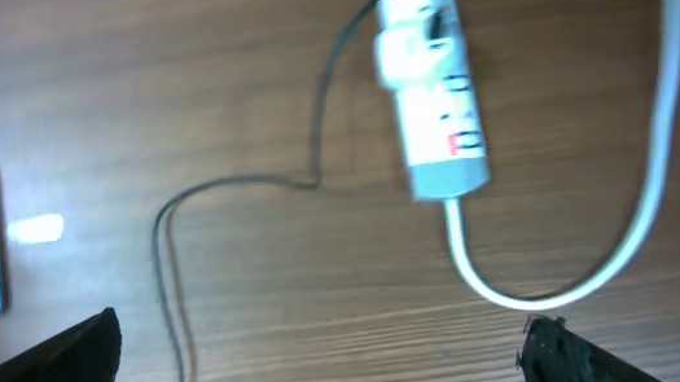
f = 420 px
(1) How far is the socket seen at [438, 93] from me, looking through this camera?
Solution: about 14.9 inches
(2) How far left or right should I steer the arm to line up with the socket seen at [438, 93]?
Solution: right 4.0 inches
